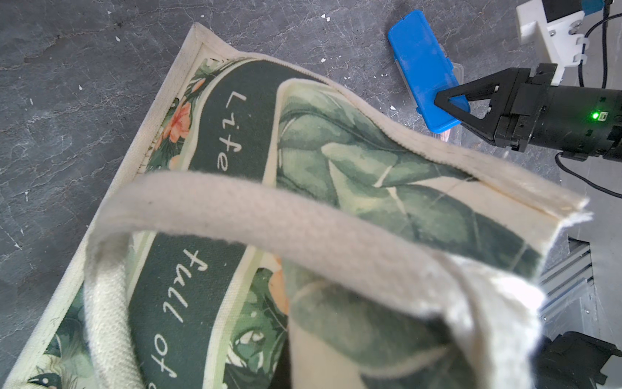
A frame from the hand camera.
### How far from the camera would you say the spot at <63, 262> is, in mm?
246

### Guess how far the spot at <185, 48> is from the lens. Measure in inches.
10.3

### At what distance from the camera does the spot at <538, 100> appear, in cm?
23.5

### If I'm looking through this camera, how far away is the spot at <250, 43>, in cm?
28.4

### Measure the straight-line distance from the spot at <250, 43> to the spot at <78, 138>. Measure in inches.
7.8

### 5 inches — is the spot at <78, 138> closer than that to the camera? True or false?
False

